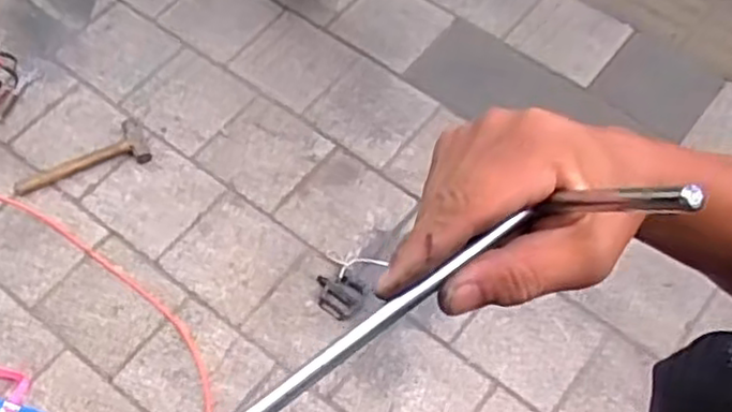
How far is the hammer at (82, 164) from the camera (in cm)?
175.5
